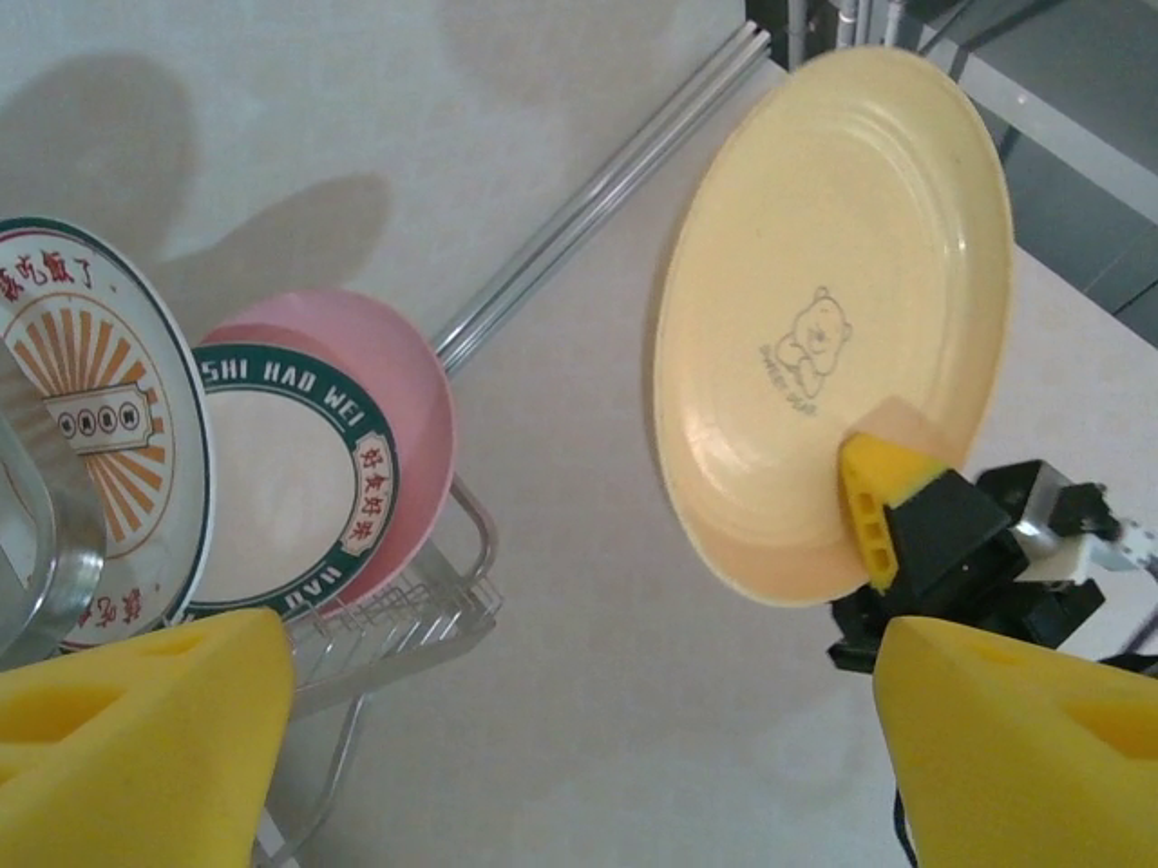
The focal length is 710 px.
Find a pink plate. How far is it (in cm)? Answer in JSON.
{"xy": [339, 326], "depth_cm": 43.5}
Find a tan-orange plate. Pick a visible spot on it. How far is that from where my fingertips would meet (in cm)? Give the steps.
Where the fingertips would meet: at (584, 651), depth ≈ 9.5 cm
Tan-orange plate: at (835, 306), depth ≈ 27.7 cm
Ahead = object depth - fingertip depth = 27.7 - 9.5 = 18.2 cm
Right of the fingertips ≈ 10.0 cm
Down from the fingertips ≈ -7.8 cm
Straight-line distance = √(ahead² + right² + down²) = √(18.2² + 10.0² + (-7.8)²) = 22.2 cm
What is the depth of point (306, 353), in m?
0.436
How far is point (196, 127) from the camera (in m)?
0.427
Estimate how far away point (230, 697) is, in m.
0.081
